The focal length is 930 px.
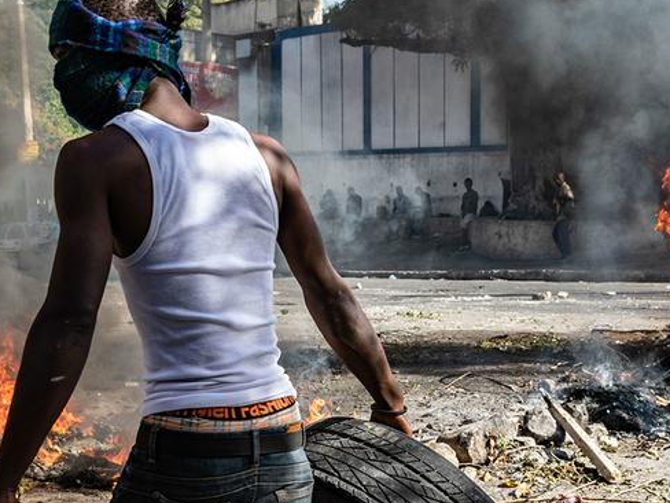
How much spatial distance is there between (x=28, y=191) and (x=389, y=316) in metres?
17.0

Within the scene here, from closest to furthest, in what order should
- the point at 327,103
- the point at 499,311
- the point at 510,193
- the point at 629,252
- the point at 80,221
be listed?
the point at 80,221 → the point at 499,311 → the point at 629,252 → the point at 510,193 → the point at 327,103

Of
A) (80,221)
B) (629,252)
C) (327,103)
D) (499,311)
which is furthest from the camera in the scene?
(327,103)

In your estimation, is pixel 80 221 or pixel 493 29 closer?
pixel 80 221

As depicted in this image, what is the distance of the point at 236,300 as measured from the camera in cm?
202

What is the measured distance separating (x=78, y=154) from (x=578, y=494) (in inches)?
151

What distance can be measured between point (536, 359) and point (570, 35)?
14.4 metres

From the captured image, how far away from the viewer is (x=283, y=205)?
2.26 meters

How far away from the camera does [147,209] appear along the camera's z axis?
1.94 metres

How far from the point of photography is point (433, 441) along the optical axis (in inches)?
220

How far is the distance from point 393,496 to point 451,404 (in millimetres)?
4739

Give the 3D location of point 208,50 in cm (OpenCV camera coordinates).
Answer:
(-501, -796, 3717)

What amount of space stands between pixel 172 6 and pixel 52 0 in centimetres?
4925

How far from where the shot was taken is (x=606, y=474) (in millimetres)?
5148

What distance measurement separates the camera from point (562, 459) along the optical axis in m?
5.50

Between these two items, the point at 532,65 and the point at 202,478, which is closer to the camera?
the point at 202,478

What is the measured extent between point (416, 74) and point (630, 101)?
9.71 m

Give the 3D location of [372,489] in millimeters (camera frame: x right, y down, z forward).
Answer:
(98, 620, 2404)

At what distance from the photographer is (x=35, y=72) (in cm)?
2158

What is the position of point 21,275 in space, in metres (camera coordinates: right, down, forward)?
(-2.78, 0.21, 8.45)

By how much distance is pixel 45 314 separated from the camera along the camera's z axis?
1915 mm

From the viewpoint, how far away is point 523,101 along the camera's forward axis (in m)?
23.6

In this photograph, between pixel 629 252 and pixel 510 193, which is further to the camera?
pixel 510 193
